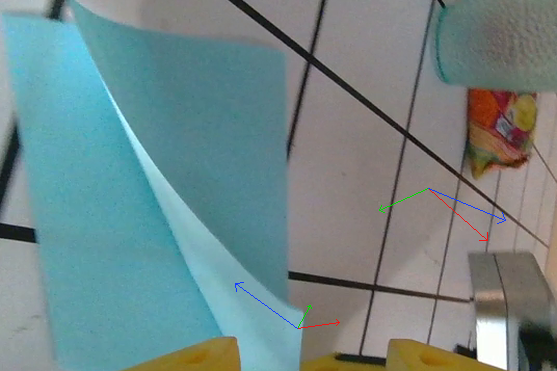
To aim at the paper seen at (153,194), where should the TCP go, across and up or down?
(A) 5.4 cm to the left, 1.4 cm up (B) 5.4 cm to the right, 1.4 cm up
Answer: A
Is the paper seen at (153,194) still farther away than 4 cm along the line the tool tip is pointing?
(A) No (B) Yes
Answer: B
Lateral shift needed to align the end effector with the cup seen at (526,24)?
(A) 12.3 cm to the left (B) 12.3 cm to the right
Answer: B
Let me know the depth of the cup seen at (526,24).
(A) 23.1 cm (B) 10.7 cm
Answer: A
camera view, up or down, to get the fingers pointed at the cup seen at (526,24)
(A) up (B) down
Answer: A
